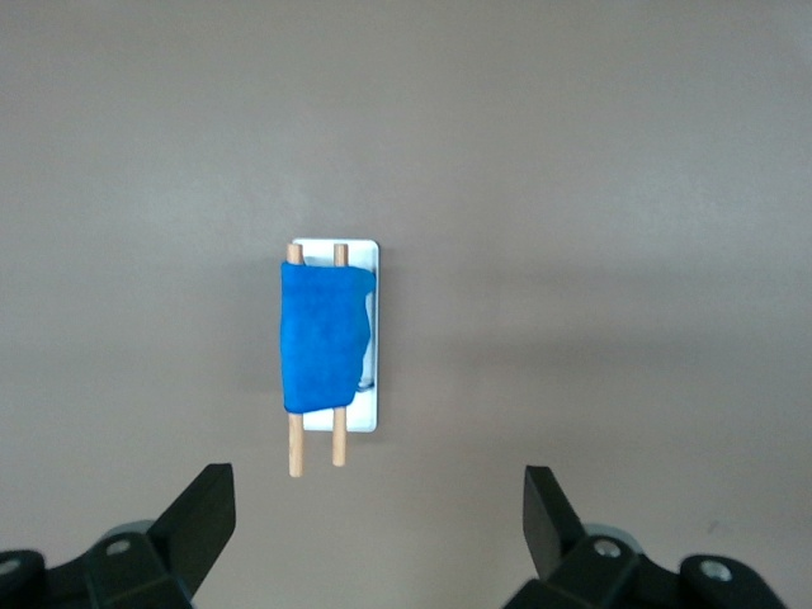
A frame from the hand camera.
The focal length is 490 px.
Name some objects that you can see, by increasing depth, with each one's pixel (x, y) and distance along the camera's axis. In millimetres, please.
- wooden stick: [294, 253]; 469 mm
- blue cloth: [325, 327]; 492 mm
- wooden stick: [340, 250]; 494 mm
- white rectangular tray: [364, 254]; 597 mm

